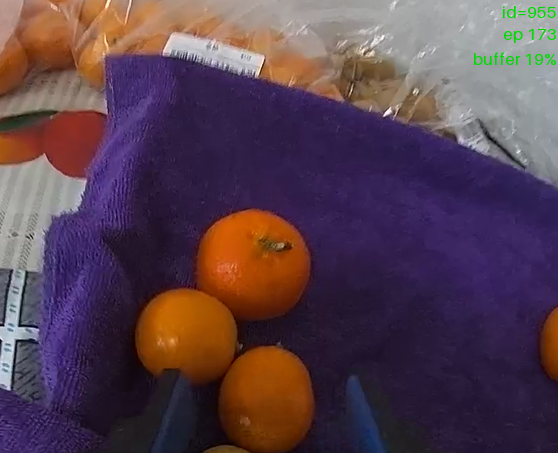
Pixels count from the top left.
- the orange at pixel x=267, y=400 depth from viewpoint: 12.9 centimeters.
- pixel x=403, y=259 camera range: 22.2 centimeters.
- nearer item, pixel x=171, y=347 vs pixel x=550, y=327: Pixel x=171, y=347.
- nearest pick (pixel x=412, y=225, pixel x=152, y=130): Pixel x=152, y=130.
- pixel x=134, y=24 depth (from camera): 23.4 centimeters.
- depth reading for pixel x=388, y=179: 25.1 centimeters.
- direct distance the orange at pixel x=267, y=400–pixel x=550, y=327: 16.7 centimeters.
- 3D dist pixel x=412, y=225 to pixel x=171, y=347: 15.7 centimeters.
